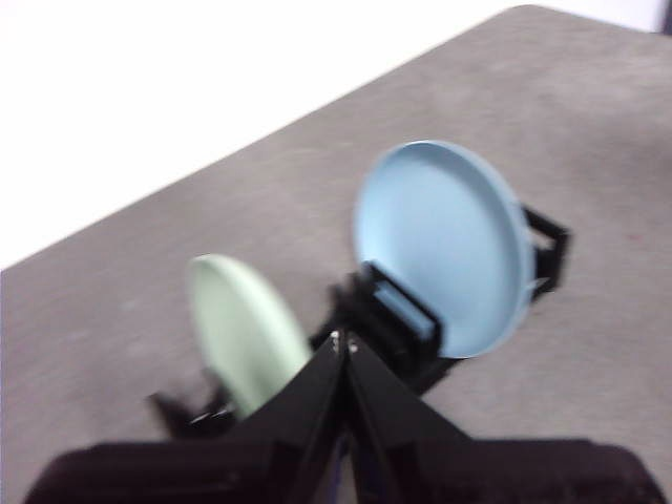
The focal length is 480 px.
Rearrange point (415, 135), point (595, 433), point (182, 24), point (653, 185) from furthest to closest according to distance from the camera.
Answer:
point (415, 135), point (182, 24), point (653, 185), point (595, 433)

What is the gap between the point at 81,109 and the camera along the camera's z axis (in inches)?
24.79

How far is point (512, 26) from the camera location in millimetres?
960

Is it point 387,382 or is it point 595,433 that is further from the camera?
point 595,433

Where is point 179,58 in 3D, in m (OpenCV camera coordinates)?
(-0.230, -0.271, 0.667)

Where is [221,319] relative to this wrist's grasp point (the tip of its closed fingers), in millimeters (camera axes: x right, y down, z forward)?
(-112, 34, 302)

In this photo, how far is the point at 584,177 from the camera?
2.058 ft

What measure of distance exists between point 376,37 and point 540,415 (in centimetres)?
68.8

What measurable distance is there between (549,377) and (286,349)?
27.8 cm

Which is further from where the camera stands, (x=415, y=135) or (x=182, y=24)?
(x=415, y=135)

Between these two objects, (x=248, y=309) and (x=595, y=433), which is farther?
(x=595, y=433)

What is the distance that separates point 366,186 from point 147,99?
38.3 cm

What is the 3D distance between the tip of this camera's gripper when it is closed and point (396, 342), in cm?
28.9

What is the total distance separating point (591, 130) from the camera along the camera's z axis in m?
0.69

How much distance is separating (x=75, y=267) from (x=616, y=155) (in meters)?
0.76

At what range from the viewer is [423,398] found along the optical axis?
1.491 ft

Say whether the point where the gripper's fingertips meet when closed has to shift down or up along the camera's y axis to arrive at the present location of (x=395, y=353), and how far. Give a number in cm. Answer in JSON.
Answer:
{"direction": "down", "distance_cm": 6.0}

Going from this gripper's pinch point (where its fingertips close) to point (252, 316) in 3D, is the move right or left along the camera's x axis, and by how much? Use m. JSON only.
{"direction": "left", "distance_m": 0.060}

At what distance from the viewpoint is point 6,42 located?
1.786 ft

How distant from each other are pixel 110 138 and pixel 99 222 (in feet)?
0.44

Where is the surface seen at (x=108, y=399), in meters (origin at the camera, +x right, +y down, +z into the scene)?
(-0.248, 0.155, 0.506)

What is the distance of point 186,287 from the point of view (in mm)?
602

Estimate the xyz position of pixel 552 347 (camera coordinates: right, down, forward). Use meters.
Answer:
(0.204, 0.092, 0.468)

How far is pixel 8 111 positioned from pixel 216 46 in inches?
10.99

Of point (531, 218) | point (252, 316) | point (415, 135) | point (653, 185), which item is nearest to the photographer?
point (252, 316)

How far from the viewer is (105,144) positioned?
0.67m

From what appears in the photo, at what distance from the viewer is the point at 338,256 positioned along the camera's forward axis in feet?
1.97
